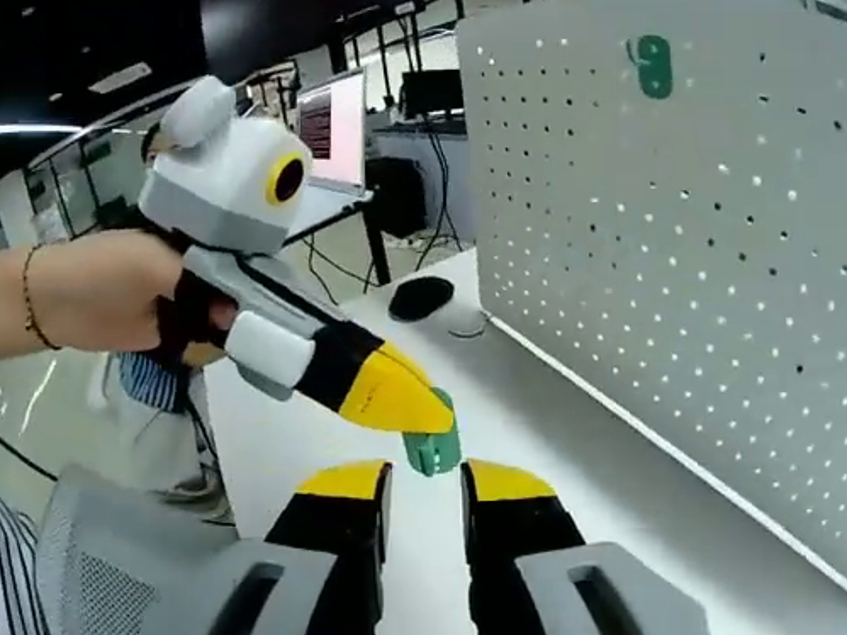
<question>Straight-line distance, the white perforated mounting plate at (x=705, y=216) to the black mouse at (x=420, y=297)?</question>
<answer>Approximately 396 mm.</answer>
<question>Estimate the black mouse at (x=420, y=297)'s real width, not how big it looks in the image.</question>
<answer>Close to 84 mm.</answer>
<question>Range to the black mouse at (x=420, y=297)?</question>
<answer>The camera is 522 mm from the black mouse at (x=420, y=297).</answer>
